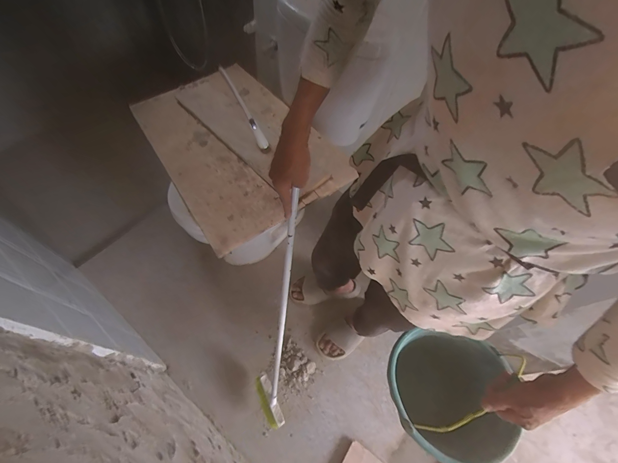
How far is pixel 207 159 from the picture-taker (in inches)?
34.95

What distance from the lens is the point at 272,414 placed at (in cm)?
87.0

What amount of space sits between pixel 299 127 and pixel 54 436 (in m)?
0.481

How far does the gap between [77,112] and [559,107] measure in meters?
1.611

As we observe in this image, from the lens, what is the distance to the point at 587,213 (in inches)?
7.49

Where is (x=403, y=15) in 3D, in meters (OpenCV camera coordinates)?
(0.225, -0.510, 0.692)

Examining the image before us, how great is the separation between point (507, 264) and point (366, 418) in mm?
873

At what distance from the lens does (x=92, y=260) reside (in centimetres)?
109.6

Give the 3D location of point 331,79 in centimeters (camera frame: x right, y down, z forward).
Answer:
(3.4, -22.9, 43.9)

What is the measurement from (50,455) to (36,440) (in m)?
0.022

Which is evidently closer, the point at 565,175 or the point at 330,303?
the point at 565,175

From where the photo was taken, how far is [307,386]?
100.2cm

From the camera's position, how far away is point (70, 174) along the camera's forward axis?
1182 mm

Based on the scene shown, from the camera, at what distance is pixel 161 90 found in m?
1.525

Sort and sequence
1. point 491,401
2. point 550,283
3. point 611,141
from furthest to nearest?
point 491,401, point 550,283, point 611,141

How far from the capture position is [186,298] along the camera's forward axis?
111.5cm

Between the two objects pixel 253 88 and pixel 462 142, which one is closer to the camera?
pixel 462 142

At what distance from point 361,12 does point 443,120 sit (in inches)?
9.48

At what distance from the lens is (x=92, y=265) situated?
1.077 meters

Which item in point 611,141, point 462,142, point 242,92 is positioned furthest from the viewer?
point 242,92

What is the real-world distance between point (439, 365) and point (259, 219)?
76.9 centimetres

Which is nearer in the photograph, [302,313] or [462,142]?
[462,142]

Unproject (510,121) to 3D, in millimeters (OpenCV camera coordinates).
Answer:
(137, -74, 198)
